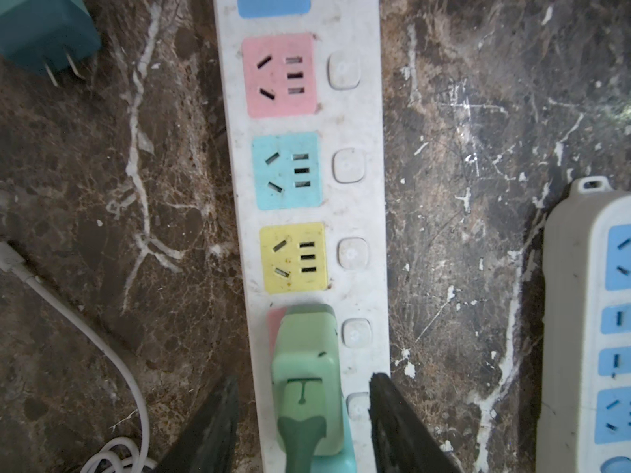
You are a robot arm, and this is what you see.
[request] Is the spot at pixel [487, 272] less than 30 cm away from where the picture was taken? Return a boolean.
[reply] True
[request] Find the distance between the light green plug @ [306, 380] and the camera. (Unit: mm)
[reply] 101 mm.
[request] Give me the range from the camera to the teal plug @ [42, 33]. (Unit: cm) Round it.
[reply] Estimated at 13 cm.
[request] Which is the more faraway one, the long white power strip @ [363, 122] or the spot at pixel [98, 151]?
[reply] The farther one is the spot at pixel [98, 151].
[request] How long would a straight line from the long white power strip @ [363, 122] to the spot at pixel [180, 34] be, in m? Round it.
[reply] It comes to 0.12 m.
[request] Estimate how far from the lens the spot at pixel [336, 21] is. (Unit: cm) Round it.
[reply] The spot at pixel [336, 21] sits about 12 cm away.
